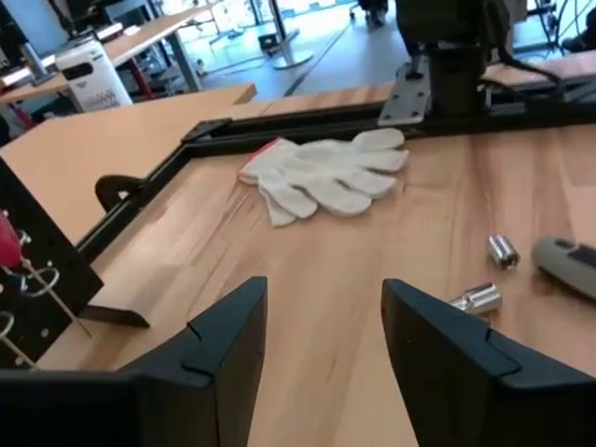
The depth of point (x=383, y=417) is 0.225 meters.
The estimated depth of point (x=539, y=230) from the camera is 0.302 meters.
Point (x=313, y=63) appears at a camera distance of 3.644 meters.
The camera depth at point (x=193, y=312) is 0.333 meters.
The distance from the camera to point (x=568, y=181) is 0.336 meters.
In this image, the depth of point (x=291, y=319) is roughly 0.299 meters.
Taking depth into account, point (x=383, y=417) and point (x=568, y=181) are 0.253 meters apart.
